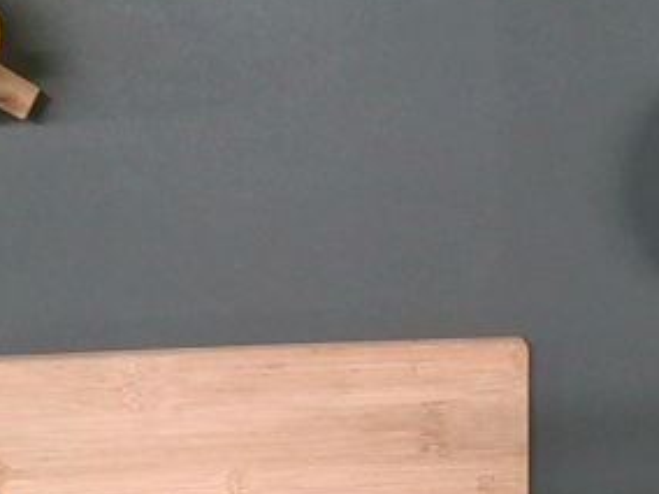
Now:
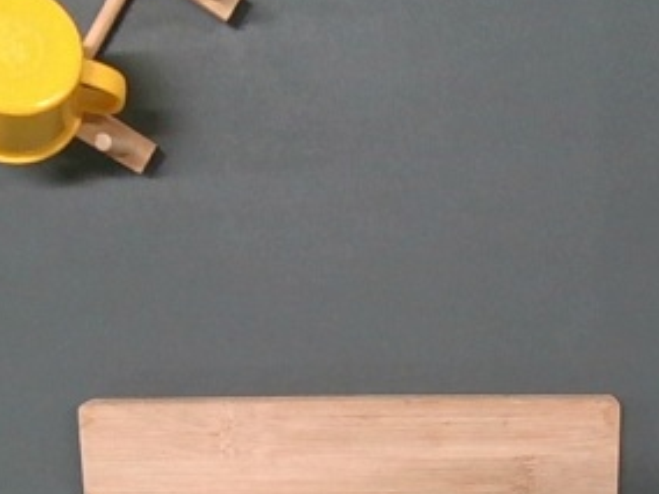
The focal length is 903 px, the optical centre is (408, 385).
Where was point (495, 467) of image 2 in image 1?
[405, 413]
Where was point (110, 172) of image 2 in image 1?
out of view
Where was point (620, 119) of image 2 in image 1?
[521, 55]
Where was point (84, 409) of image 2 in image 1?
out of view
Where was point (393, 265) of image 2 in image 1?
[294, 210]
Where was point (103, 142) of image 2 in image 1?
out of view
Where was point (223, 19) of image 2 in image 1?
out of view
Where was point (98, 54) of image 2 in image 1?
out of view
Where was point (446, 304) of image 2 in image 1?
[350, 250]
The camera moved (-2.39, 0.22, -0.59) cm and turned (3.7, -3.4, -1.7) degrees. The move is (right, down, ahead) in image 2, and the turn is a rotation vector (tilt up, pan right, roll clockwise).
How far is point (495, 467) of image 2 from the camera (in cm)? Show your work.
In image 1: (405, 413)
Lens distortion: small
With the camera's turn undone = (405, 413) rotated by (-3.7, 3.4, 1.7) degrees = (457, 472)
Parallax in x = 457 - 495 = -38 px
Pixels from centre = 457 - 408 = 49 px
Depth = (focal length * move right - pixels from centre * move ahead) / parallax = (903 * (-2.39) - 49 * (-0.59)) / (-38) = (-2158.17 - (-28.91)) / (-38) = -2129.26 / (-38) = 56.0 cm
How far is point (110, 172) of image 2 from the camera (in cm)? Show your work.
In image 1: out of view, so can't triangulate
Estimated depth: about 54.2 cm
